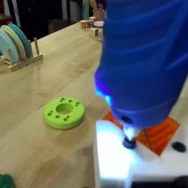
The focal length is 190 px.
Estimate the distance between the camera and the dark green vegetable near (0, 179).
=> about 26.9 centimetres
Would you say pixel (156, 62) lies more than 19 centimetres from where the camera is? True or false?
=> false
I wonder if the driver near (151, 57) is further away from the camera than the disc rack near (16, 44). True or false?
=> false
How far off is the lime-green disc near (64, 113) from whoever took this picture?
=> about 42.7 centimetres
What depth does the camera see pixel (42, 138) at?
=> about 36.8 centimetres
the depth at pixel (5, 164)?
=> about 32.1 centimetres
Is pixel (16, 160) more distant from the camera than 60 centimetres? True or false?
=> false
